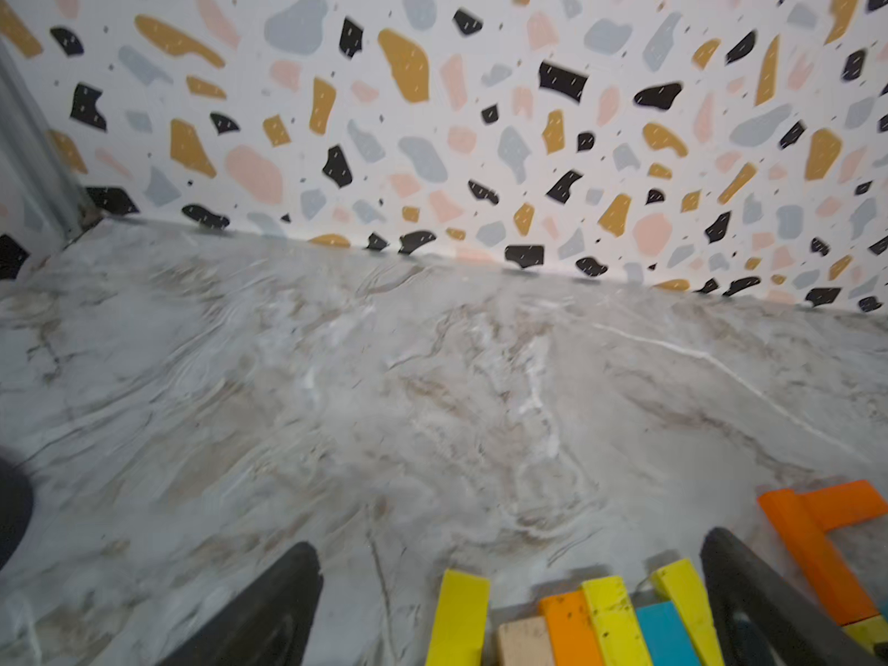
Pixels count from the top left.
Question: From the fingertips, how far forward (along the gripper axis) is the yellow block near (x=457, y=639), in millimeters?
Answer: The yellow block near (x=457, y=639) is 56 mm ahead.

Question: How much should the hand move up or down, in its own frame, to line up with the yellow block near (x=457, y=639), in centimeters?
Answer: You'd move 14.5 cm down.

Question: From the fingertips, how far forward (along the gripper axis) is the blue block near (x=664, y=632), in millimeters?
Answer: The blue block near (x=664, y=632) is 69 mm ahead.

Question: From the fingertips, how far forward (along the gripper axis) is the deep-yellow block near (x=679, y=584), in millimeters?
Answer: The deep-yellow block near (x=679, y=584) is 95 mm ahead.

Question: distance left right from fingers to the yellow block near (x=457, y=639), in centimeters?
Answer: Maybe 2.3 cm left.

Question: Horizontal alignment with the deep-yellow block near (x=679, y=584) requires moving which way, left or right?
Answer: That's right.

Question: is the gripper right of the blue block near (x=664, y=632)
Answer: Nope.

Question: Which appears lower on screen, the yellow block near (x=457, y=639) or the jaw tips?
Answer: The yellow block near (x=457, y=639) is lower in the image.

